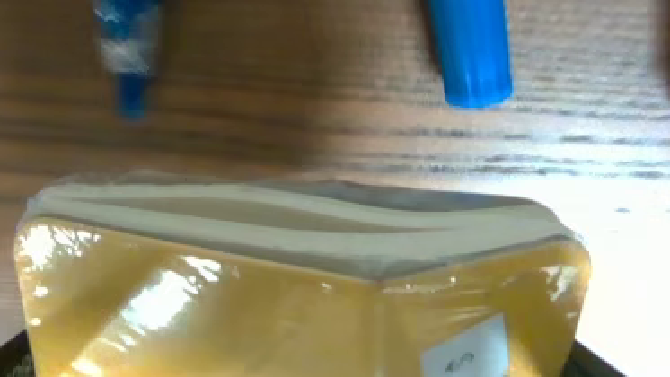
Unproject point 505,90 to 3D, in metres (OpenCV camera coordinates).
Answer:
(0.035, -0.021, 0.123)

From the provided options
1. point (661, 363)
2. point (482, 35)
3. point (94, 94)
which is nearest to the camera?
point (482, 35)

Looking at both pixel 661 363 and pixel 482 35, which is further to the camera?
pixel 661 363

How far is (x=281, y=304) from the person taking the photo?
68 mm

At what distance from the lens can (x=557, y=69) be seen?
13.3 cm

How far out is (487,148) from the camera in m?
0.14

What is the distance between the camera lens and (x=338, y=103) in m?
0.14

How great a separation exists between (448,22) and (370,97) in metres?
0.03

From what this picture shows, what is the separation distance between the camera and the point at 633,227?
15.3 centimetres

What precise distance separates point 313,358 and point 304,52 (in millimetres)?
81

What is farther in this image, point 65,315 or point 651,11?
point 651,11

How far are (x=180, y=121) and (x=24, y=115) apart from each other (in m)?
0.04

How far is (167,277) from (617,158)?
0.12 metres

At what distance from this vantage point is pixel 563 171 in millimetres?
146

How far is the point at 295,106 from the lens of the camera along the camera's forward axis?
138 millimetres

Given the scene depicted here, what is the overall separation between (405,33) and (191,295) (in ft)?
0.27

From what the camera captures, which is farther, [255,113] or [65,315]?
[255,113]

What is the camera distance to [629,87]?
0.14 meters

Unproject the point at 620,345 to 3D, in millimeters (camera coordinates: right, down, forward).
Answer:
(80, 44, 172)

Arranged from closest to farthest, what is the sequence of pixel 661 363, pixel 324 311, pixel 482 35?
pixel 324 311 → pixel 482 35 → pixel 661 363

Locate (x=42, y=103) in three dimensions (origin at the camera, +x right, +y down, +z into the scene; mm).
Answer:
(-72, -21, 137)

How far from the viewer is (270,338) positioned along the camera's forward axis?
69 millimetres

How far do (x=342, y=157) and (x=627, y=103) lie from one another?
6.7 centimetres
